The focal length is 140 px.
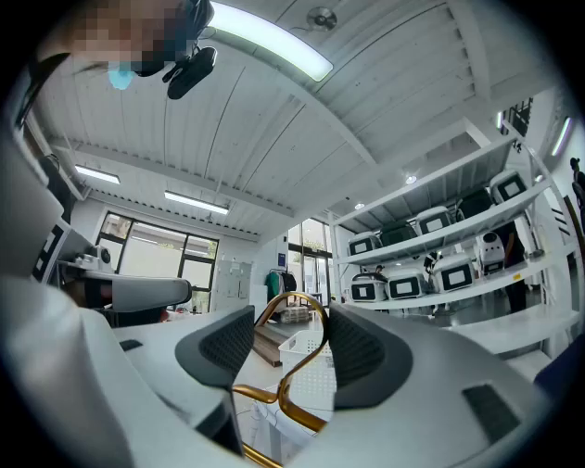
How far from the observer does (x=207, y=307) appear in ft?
9.964

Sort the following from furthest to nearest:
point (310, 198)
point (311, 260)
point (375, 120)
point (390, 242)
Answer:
point (311, 260) → point (310, 198) → point (375, 120) → point (390, 242)

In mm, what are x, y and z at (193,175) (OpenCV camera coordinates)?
(-1579, -929, 1875)

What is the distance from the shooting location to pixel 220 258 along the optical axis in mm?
3338

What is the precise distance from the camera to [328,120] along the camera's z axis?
1107 millimetres

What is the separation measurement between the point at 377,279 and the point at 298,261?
331.9 centimetres

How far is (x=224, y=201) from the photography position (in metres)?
2.606

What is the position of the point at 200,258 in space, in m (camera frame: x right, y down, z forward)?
(-2.461, 0.644, 3.358)

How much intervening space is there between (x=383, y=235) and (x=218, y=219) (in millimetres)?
3407

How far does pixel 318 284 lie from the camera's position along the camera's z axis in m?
4.315

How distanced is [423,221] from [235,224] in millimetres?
3644

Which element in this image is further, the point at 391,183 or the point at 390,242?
the point at 391,183

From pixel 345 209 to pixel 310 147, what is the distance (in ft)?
11.412

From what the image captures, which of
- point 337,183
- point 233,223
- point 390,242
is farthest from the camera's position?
point 233,223

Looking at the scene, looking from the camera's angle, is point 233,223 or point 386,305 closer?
point 386,305

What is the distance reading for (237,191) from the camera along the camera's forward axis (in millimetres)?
2261

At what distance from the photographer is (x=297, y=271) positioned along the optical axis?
13.510ft

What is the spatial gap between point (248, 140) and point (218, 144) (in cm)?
40.9

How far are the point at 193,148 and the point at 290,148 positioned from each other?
1304mm

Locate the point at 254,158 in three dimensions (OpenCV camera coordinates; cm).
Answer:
(-51.1, -100.7, 171.9)

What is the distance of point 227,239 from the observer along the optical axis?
3.590 m

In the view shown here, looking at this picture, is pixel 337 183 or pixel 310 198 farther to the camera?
pixel 310 198

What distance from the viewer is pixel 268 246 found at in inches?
157.93
